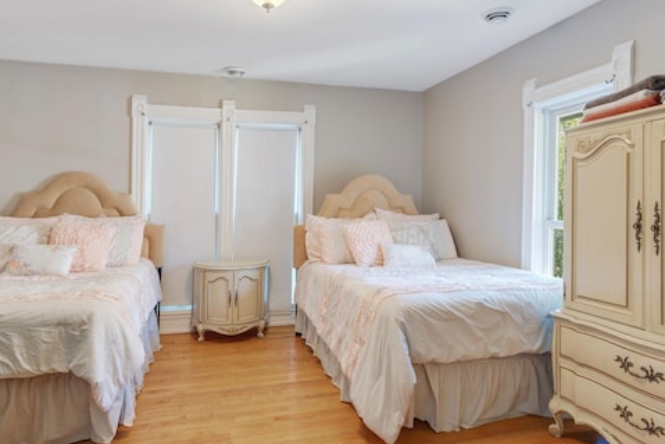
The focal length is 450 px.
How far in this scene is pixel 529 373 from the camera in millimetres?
2509

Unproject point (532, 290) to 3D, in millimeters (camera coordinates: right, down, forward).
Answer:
(1090, 371, 2466)

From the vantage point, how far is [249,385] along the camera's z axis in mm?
2937

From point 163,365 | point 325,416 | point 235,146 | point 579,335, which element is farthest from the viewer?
point 235,146

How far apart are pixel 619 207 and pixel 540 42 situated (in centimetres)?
159

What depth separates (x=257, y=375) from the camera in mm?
3103

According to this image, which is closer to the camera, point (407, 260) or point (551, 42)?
point (551, 42)

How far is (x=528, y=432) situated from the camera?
7.73 ft

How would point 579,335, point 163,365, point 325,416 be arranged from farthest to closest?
point 163,365, point 325,416, point 579,335

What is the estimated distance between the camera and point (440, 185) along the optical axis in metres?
4.32

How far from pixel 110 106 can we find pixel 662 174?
396 cm

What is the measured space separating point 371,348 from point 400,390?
0.82 ft

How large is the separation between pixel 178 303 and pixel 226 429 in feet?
6.49

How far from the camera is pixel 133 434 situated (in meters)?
2.30

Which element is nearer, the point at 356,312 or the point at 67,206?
the point at 356,312

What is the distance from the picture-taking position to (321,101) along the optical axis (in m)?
4.35

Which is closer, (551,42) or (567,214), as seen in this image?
(567,214)

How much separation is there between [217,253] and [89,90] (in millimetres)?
1806

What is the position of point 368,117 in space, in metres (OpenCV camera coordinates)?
(0.37, -1.07, 4.49)

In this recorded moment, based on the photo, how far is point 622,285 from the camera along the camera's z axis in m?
1.92

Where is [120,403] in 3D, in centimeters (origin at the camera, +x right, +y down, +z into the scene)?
(-105, 90, 226)

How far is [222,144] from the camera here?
411 centimetres

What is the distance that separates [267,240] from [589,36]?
3.03m
